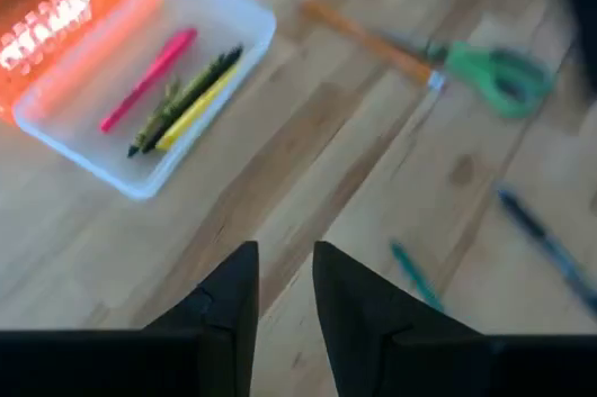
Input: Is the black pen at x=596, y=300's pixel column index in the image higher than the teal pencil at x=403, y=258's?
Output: Yes
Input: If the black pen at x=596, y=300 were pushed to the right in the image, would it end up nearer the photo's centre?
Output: No
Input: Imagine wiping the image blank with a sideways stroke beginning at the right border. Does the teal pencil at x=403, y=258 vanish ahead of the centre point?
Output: Yes
